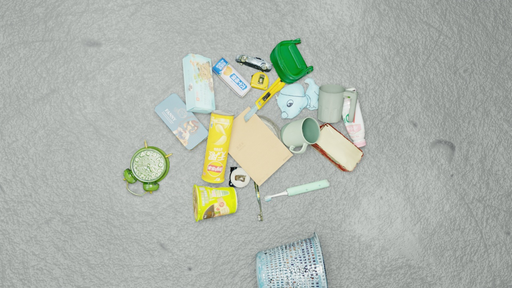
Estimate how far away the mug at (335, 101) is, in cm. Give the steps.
Opposite edges: (318, 103), (356, 103)
Real span across the line of sight ≈ 12.3 cm
Span in pixels = 356 − 318 = 38 px
Focal length ≈ 370 px
Depth = focal length × real span / span in pixels = 370 × 12.3 / 38 = 119.8 cm
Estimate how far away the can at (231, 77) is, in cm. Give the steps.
Opposite edges: (216, 62), (246, 93)
Real span across the line of sight ≈ 13.7 cm
Span in pixels = √((246 − 216)² + (93 − 62)²) = 43 px
Depth = focal length × real span / span in pixels = 370 × 13.7 / 43 = 117.9 cm
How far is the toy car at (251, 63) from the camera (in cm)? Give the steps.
Opposite edges: (236, 56), (272, 68)
Real span across the line of sight ≈ 12.0 cm
Span in pixels = √((272 − 236)² + (68 − 56)²) = 38 px
Depth = focal length × real span / span in pixels = 370 × 12.0 / 38 = 116.8 cm
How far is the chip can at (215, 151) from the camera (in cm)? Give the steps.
Opposite edges: (223, 111), (212, 183)
Real span across the line of sight ≈ 21.9 cm
Span in pixels = √((223 − 212)² + (183 − 111)²) = 73 px
Depth = focal length × real span / span in pixels = 370 × 21.9 / 73 = 111.0 cm
